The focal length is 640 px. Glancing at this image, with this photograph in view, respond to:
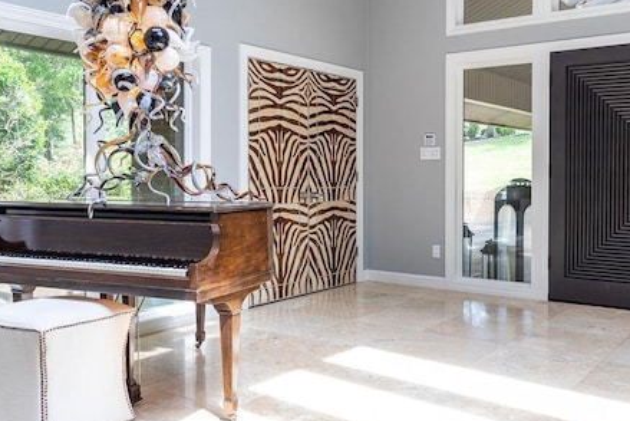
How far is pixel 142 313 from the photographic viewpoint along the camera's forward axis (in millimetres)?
4308

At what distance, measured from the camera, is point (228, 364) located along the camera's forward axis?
2.79 metres

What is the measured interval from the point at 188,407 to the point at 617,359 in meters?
2.30

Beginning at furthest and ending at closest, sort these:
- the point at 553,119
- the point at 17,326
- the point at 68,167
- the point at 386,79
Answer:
1. the point at 386,79
2. the point at 553,119
3. the point at 68,167
4. the point at 17,326

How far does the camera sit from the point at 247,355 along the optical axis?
370cm

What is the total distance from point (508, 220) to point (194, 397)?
3.23m

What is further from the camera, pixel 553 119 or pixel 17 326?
pixel 553 119

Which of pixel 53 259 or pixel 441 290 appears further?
pixel 441 290

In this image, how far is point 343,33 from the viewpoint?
5.75 m

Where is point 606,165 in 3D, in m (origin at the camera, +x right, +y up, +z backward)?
(2.21, 0.34, -4.74)

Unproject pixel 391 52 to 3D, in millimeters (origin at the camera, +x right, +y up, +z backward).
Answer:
(710, 1471, -5906)

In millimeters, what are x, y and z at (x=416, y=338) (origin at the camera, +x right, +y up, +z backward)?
(642, -801, -4035)

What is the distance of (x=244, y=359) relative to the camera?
362 centimetres

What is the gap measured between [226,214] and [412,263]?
3.53 m

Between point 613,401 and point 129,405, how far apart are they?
83.8 inches

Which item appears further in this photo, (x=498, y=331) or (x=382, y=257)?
(x=382, y=257)

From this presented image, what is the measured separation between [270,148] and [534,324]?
7.75 feet

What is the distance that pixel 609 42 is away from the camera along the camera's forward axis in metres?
4.69

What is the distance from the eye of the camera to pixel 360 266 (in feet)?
20.1

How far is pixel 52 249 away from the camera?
3.01 m

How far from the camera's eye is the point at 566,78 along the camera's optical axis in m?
4.88

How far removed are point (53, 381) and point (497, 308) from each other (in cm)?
337

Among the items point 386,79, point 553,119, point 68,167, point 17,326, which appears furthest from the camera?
point 386,79
